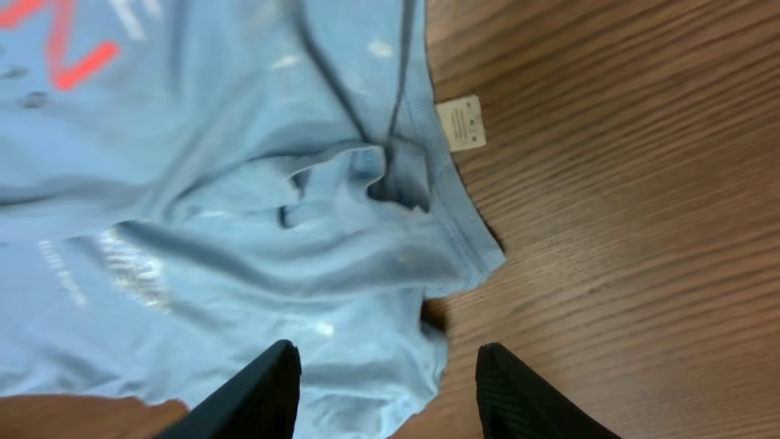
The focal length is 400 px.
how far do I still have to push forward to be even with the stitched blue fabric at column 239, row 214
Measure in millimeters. 154
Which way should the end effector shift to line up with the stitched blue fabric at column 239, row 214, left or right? left
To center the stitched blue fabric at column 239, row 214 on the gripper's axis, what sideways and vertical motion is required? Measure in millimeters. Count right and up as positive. -93, -30
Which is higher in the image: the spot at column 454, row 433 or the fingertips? the fingertips
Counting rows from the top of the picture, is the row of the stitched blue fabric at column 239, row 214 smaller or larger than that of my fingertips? smaller
